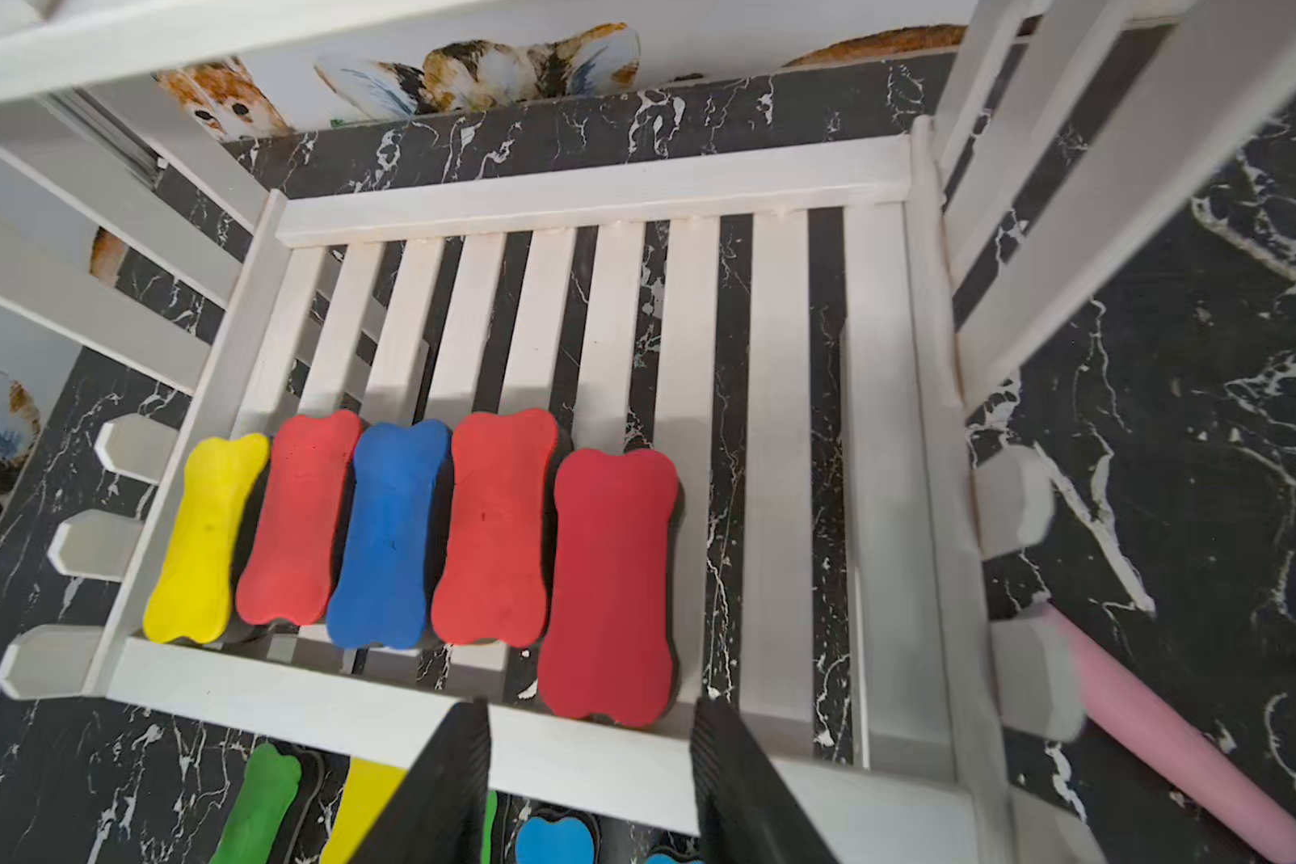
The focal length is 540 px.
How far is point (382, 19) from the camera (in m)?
0.07
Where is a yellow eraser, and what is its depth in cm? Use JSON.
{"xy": [192, 595], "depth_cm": 19.1}
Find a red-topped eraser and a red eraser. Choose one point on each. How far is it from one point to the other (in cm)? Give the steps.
Red-topped eraser: at (489, 601), depth ≈ 16.6 cm
Red eraser: at (608, 662), depth ≈ 15.2 cm
Difference across the image ≈ 3.8 cm
Depth difference = 16.6 - 15.2 = 1.4 cm
Straight-line distance = √(difference across the image² + depth difference²) = √(3.8² + 1.4²) = 4.0 cm
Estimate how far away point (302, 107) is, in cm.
54.4
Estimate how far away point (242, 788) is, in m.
0.30
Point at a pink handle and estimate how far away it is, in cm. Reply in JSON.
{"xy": [1125, 705], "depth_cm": 21.9}
